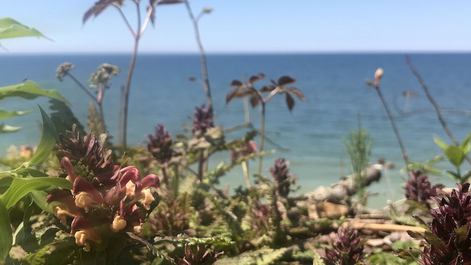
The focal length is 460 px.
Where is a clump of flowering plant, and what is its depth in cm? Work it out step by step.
Position in the image: (99, 192)
Opposite edges: (62, 136), (127, 237)
Apparent span = sqrt((127 - 62)**2 + (237 - 136)**2) = 120 px
Real span ~ 5.2 cm
Depth = focal length * real span / apparent span = 460 * 5.2 / 120 = 19.9 cm
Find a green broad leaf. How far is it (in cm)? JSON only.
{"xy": [5, 93], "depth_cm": 25.4}
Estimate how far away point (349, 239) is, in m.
0.29
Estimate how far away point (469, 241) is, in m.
0.18
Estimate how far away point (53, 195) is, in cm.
19.5
